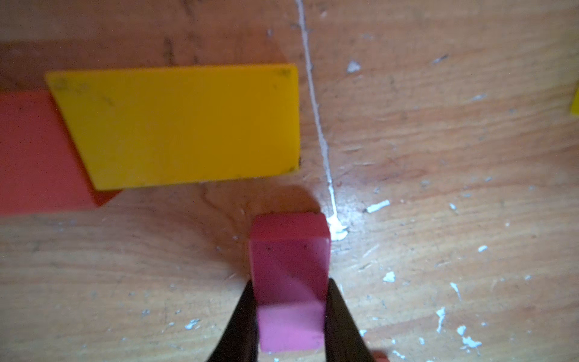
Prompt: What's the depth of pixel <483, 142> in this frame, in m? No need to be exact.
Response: Approx. 0.08 m.

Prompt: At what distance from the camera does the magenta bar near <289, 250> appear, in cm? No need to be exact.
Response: Approx. 7 cm.

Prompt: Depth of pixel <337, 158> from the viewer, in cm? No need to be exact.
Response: Approx. 7 cm.

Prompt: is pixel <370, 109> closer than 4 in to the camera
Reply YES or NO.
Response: YES.

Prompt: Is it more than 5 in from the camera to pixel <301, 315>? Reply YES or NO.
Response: NO.

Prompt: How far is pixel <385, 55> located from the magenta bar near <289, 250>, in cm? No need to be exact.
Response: Approx. 7 cm.

